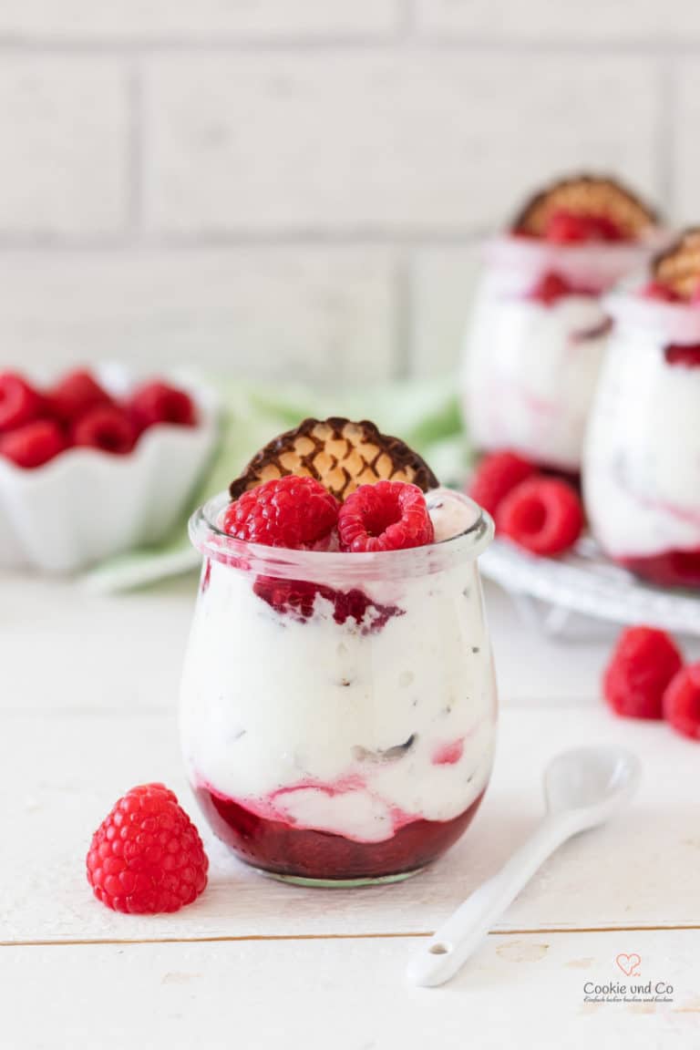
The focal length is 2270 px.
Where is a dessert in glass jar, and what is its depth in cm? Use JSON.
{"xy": [339, 662], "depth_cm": 47.5}
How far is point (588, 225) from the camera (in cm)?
72.8
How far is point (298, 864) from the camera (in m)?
0.490
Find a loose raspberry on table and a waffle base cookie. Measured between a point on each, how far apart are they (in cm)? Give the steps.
Loose raspberry on table: pixel (147, 855), depth ≈ 48.3 cm
Waffle base cookie: pixel (336, 458), depth ≈ 50.2 cm
Difference across the image ≈ 9.4 cm
Depth difference = 50.2 - 48.3 = 1.9 cm
Total distance = √(difference across the image² + depth difference²) = √(9.4² + 1.9²) = 9.6 cm
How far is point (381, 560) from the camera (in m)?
0.471
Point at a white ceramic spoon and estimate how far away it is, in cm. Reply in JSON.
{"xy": [567, 817], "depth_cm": 51.9}
